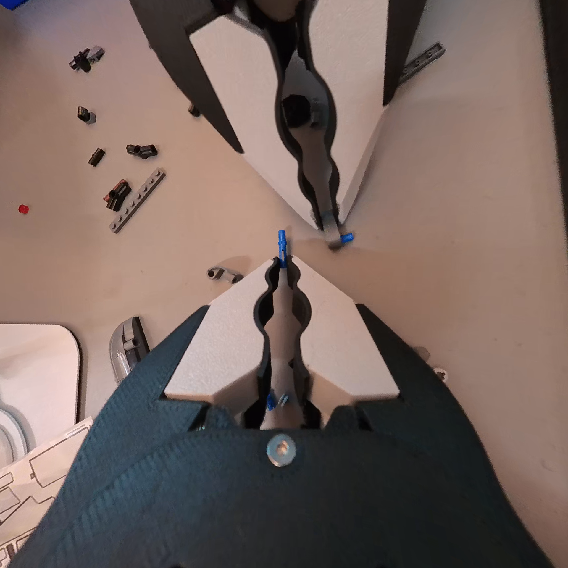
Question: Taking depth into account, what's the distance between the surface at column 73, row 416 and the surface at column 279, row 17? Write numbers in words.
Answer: Twenty-eight centimetres

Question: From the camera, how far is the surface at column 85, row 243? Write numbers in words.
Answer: Twenty-one centimetres

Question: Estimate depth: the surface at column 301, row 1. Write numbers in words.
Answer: Eight centimetres

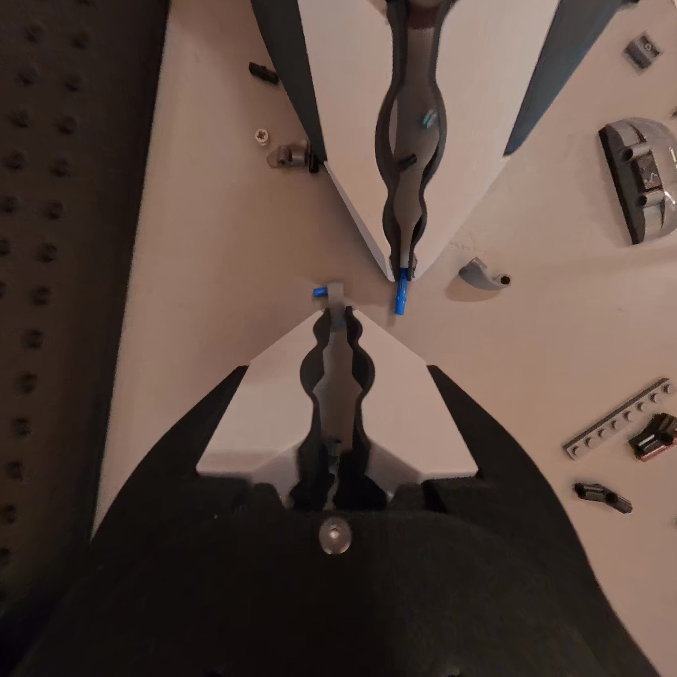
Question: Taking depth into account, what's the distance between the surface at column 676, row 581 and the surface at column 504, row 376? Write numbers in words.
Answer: Fourteen centimetres

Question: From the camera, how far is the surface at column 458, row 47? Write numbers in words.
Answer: Seven centimetres

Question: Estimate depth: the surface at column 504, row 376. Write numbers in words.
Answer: Fifteen centimetres

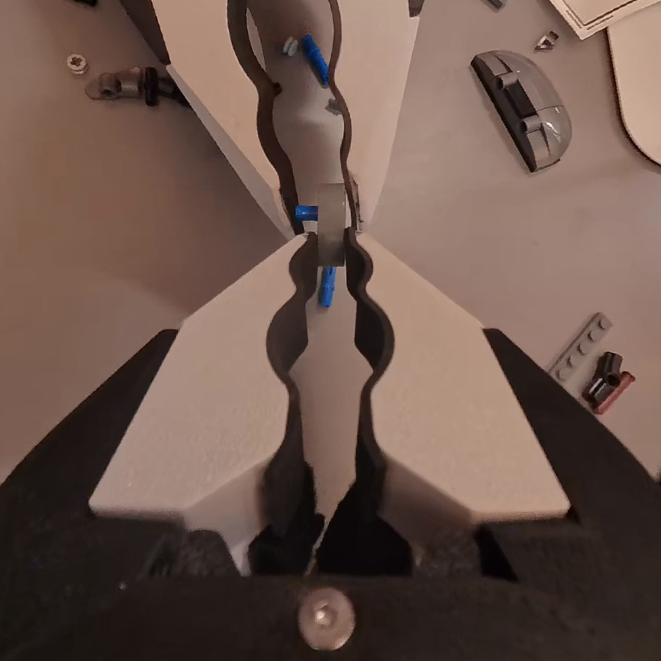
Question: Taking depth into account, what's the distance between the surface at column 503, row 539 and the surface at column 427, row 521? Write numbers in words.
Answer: One centimetre

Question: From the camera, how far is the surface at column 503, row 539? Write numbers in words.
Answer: Six centimetres

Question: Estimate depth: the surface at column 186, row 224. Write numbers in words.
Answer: Twenty centimetres

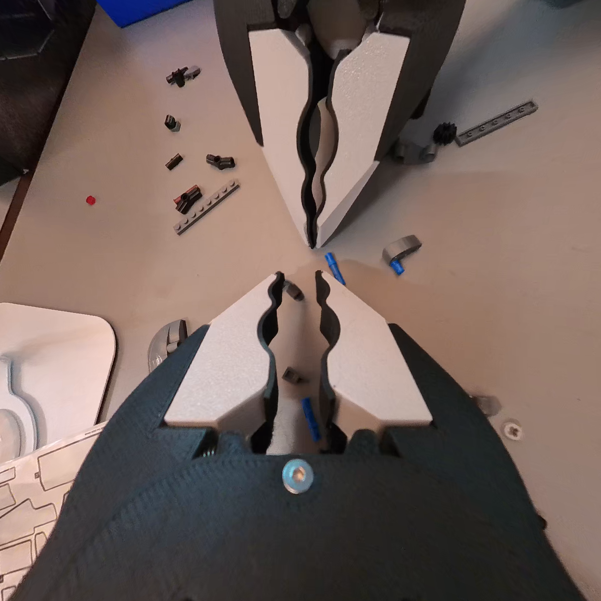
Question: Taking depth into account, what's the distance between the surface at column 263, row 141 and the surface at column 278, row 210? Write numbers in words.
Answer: Seven centimetres

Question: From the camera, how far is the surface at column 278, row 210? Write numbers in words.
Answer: Nineteen centimetres

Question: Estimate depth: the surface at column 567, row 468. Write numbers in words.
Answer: Twelve centimetres

